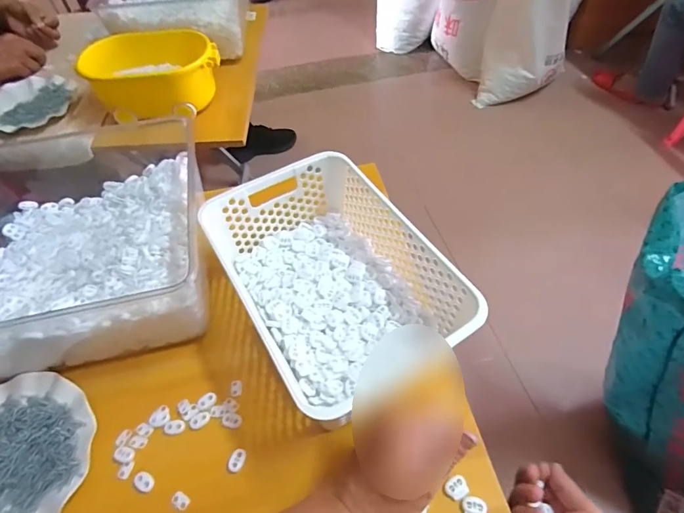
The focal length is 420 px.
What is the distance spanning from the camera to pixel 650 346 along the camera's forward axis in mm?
573

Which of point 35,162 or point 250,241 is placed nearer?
point 250,241

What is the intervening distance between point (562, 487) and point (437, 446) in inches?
7.72

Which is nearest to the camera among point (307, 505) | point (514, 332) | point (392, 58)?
point (307, 505)

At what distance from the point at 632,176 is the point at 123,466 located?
1766 mm

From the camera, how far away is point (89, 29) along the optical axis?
3.462 feet

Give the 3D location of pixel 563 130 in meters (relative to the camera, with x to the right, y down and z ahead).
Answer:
(0.901, -0.511, 1.691)

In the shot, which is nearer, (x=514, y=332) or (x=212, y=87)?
(x=212, y=87)

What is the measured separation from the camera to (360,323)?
49.5 centimetres

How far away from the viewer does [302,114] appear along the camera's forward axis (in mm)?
1615

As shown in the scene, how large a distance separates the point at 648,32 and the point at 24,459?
198.2 centimetres

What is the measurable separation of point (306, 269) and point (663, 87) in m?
1.685

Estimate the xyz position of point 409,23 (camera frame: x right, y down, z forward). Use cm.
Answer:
(29.8, -102.2, 182.6)

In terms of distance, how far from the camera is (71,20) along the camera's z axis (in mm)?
1020

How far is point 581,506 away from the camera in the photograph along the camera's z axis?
0.407 m

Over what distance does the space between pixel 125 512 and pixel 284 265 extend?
315 mm

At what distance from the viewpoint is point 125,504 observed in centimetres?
41.9

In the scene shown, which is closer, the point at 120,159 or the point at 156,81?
the point at 156,81

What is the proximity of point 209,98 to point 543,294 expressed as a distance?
44.24 inches

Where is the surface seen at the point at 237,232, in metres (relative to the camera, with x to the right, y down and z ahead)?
(-0.139, -0.032, 0.556)

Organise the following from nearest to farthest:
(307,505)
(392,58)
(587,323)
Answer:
(307,505), (587,323), (392,58)

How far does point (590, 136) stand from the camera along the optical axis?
5.395ft

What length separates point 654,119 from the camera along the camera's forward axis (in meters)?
1.548
